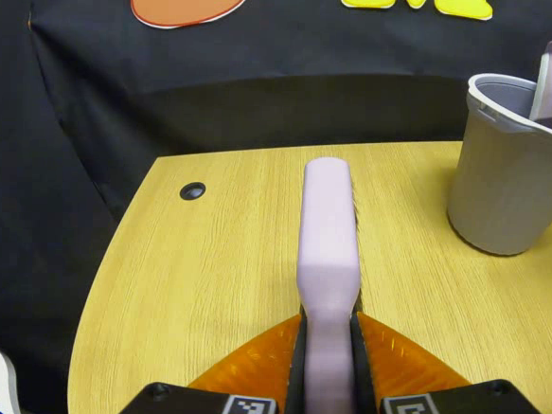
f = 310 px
depth of point [333, 37] = 18.2 inches
closest between the bin @ [519, 171] and point [418, 277] = the bin @ [519, 171]
farther item, point [151, 109] vs point [242, 368] = point [151, 109]
